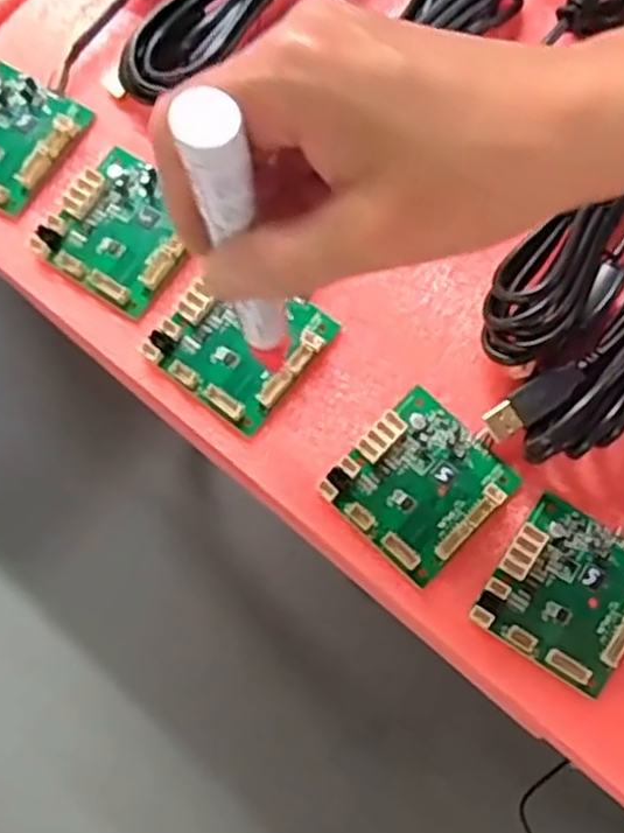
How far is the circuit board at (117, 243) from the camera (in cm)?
34.3
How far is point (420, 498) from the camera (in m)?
0.318
